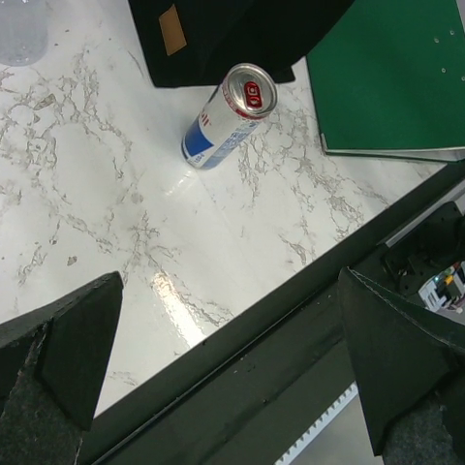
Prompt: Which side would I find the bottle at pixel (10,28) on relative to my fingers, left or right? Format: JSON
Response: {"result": "left"}

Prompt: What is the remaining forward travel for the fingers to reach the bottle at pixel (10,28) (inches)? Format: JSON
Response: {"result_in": 11.0}

